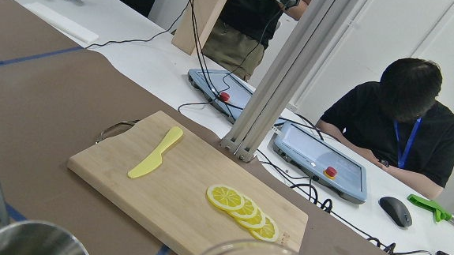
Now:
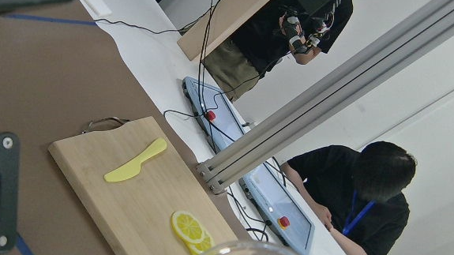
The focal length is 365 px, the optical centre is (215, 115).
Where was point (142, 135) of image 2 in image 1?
[155, 129]
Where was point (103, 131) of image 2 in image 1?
[115, 136]
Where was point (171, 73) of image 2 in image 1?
[174, 71]
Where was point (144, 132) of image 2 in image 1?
[156, 126]
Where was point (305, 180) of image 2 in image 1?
[344, 130]
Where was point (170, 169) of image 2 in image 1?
[193, 151]
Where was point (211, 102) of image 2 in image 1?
[221, 84]
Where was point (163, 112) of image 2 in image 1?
[177, 108]
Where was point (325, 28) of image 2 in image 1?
out of view
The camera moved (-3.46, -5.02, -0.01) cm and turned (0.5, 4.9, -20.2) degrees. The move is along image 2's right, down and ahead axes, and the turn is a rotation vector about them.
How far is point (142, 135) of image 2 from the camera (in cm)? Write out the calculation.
In image 1: (155, 129)
Lens distortion: small
Corrected for the turn = (155, 129) rotated by (-0.5, -4.9, 20.2) degrees = (121, 105)
Parallax in y = 105 - 135 = -30 px
Pixels from centre = 105 - 115 = -10 px
Depth = (focal length · move down - pixels from centre · move ahead) / parallax = (365 · (-5.02) - (-10) · (-0.01)) / (-30) = (-1832.3 - 0.1) / (-30) = -1832.4 / (-30) = 61.1 cm
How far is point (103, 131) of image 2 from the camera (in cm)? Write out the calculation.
In image 1: (115, 136)
Lens distortion: small
Corrected for the turn = (115, 136) rotated by (-0.5, -4.9, 20.2) degrees = (79, 97)
Parallax in y = 97 - 131 = -34 px
Pixels from centre = 97 - 115 = -18 px
Depth = (focal length · move down - pixels from centre · move ahead) / parallax = (365 · (-5.02) - (-18) · (-0.01)) / (-34) = (-1832.3 - 0.18) / (-34) = -1832.48 / (-34) = 53.9 cm
